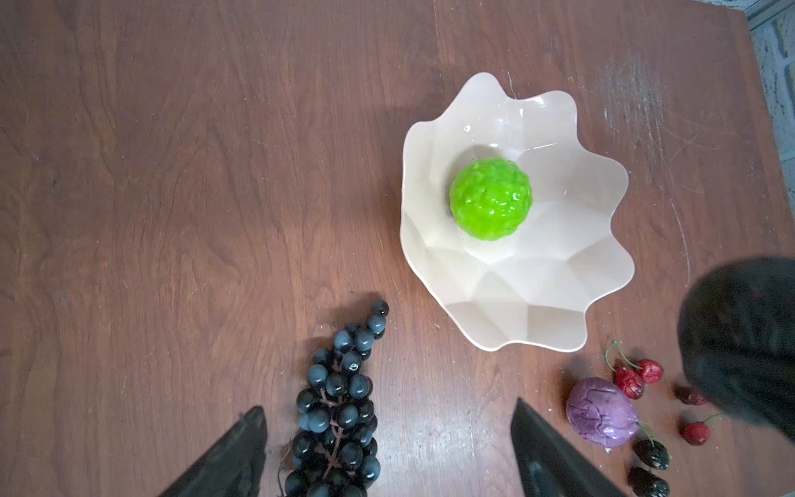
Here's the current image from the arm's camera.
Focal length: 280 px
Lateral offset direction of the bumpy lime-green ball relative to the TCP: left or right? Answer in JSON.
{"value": "right"}
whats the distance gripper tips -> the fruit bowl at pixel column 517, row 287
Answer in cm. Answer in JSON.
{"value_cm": 23.1}
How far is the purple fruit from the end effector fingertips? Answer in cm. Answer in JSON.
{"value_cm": 29.6}
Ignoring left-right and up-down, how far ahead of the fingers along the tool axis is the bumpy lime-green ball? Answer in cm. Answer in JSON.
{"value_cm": 19.8}
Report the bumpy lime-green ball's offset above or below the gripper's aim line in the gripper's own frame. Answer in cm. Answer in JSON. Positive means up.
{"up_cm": 2.3}
